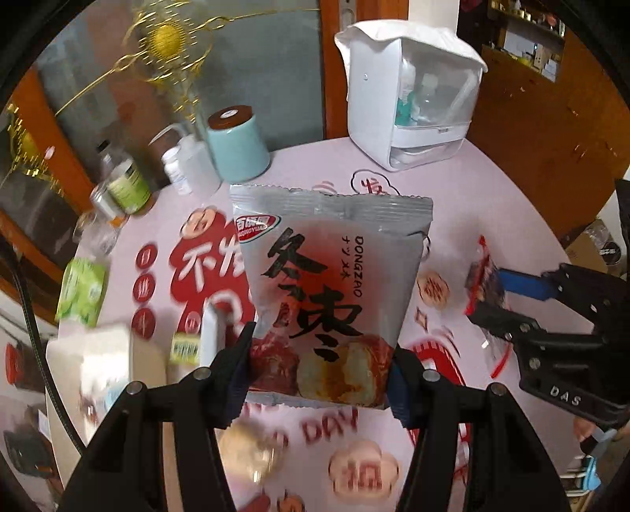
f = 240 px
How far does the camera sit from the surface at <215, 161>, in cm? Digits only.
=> 41.0
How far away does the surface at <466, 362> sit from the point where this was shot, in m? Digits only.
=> 0.260
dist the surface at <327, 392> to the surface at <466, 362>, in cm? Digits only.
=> 27.4
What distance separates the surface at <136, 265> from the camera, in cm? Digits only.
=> 36.7
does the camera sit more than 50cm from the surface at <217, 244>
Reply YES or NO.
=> NO
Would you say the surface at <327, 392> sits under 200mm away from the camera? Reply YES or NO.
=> YES
